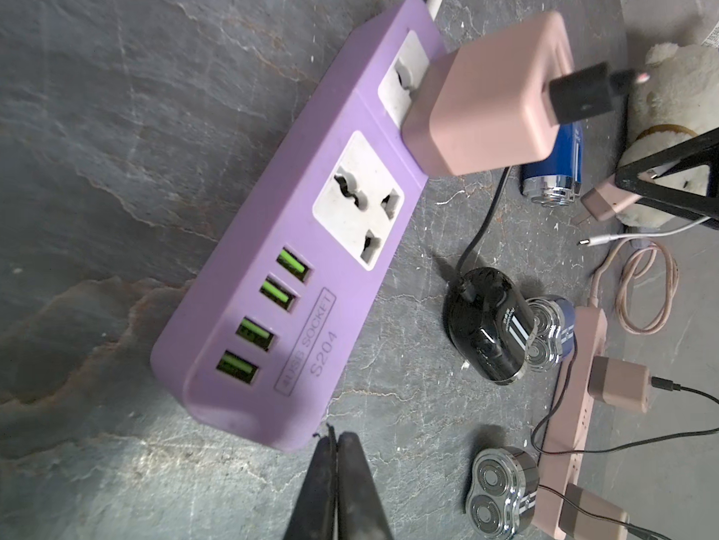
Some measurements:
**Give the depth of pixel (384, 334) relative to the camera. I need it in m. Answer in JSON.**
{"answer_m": 0.18}

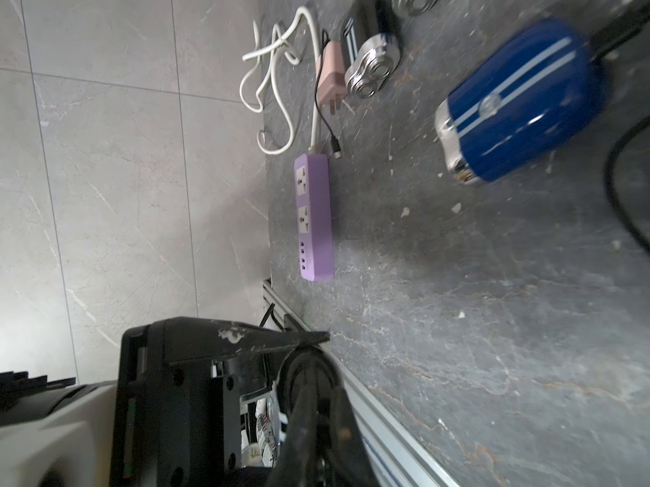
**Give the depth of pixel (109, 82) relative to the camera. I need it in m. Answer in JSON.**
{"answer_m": 0.59}

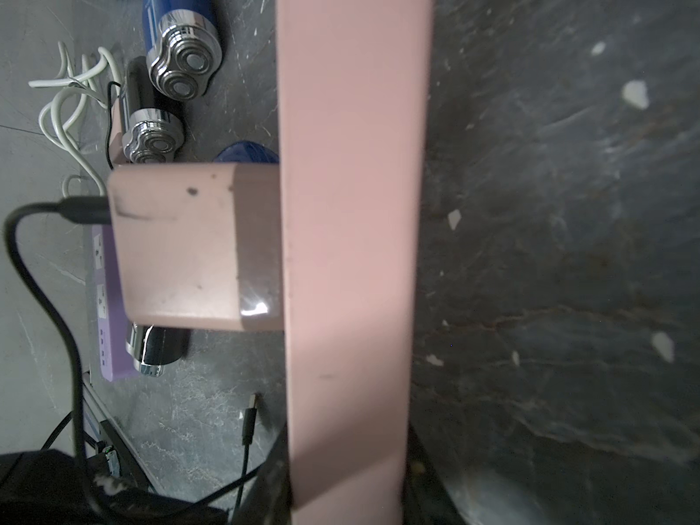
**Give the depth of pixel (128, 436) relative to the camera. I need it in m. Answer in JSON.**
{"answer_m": 0.38}

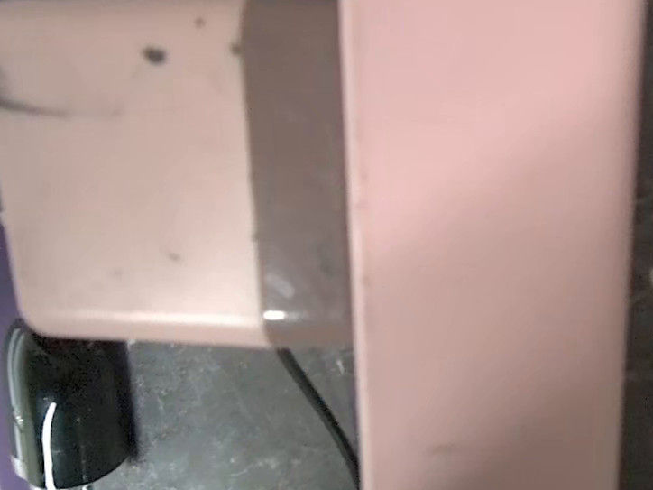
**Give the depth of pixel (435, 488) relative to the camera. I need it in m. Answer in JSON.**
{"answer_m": 0.07}

